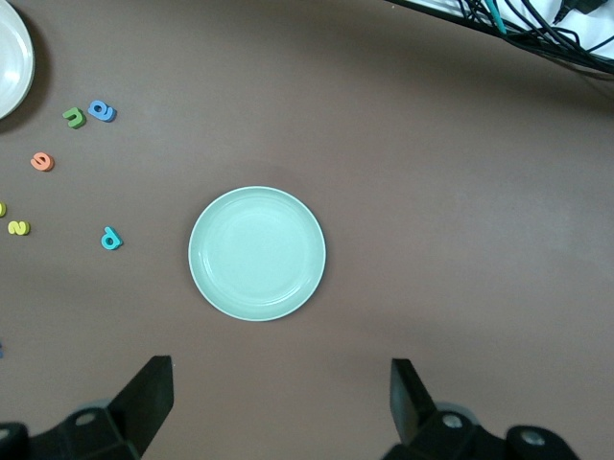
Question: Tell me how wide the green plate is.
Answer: 20.0 cm, roughly.

